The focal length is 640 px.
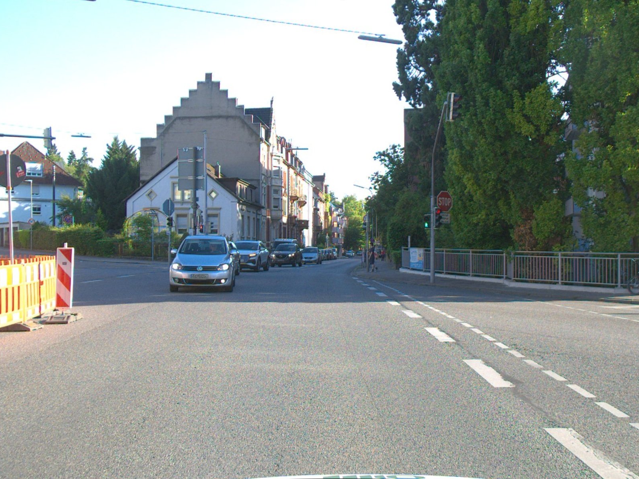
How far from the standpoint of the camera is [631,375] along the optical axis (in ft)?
23.4

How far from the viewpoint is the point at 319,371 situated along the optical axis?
738 centimetres

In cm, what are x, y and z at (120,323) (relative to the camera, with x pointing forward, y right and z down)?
(1135, -347, 140)

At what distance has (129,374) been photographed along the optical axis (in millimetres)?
7221

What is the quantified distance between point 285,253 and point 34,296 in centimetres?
3527

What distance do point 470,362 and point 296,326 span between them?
385 centimetres

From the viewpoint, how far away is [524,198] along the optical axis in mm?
24628

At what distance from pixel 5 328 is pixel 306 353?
5325 millimetres

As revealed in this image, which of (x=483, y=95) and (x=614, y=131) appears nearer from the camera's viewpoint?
(x=614, y=131)

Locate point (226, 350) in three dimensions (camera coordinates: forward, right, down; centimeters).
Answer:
(875, -125, 143)

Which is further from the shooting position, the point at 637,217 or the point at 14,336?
the point at 637,217

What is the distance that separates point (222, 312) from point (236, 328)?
229 centimetres

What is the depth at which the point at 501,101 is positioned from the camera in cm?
2274

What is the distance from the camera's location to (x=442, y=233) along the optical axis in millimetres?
33547

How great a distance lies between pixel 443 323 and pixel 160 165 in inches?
2681

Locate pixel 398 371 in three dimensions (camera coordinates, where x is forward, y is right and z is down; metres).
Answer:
(7.36, 0.90, 1.44)

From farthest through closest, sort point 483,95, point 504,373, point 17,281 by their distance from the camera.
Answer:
point 483,95 > point 17,281 > point 504,373

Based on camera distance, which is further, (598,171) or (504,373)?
(598,171)

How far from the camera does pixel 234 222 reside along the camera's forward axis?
62.9 m

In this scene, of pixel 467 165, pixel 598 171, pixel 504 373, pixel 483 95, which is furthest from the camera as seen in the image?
pixel 467 165

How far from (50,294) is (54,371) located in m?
5.05

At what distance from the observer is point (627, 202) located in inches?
994

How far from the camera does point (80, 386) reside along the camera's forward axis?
660 cm
